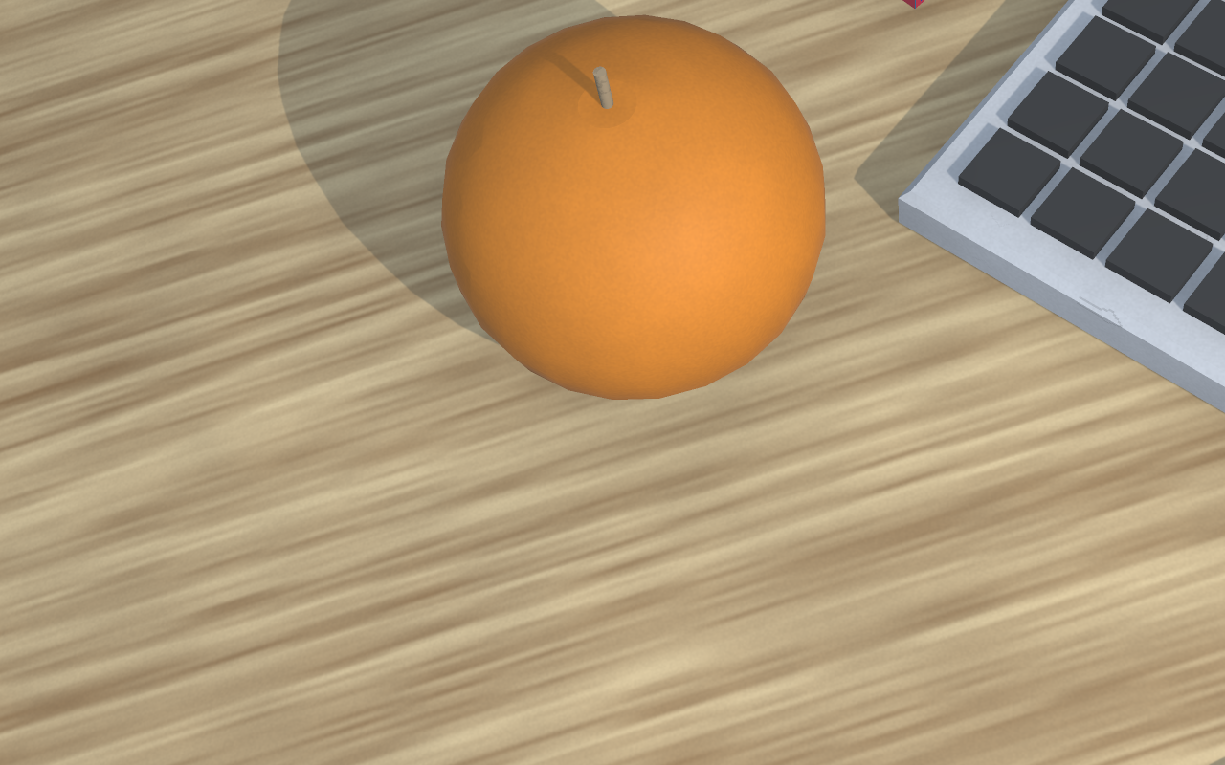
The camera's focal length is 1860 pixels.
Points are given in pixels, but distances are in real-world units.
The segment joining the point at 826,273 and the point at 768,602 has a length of 8.2 centimetres.
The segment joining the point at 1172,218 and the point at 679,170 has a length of 11.8 centimetres.
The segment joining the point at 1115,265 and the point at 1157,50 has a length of 6.1 centimetres.
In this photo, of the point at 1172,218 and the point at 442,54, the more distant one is the point at 442,54.
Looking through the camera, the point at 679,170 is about 35.9 centimetres away.
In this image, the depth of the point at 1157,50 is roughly 42.5 centimetres.
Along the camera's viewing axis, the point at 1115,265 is 39.8 centimetres out.
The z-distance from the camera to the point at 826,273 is 42.7 centimetres.
